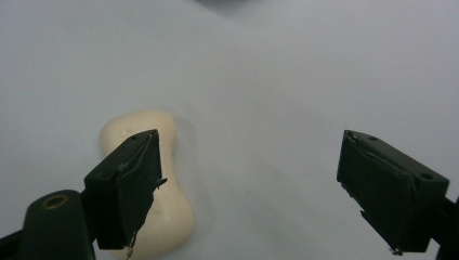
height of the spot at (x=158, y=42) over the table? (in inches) 0.0
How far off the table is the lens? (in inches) 6.8
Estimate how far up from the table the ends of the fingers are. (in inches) 2.7
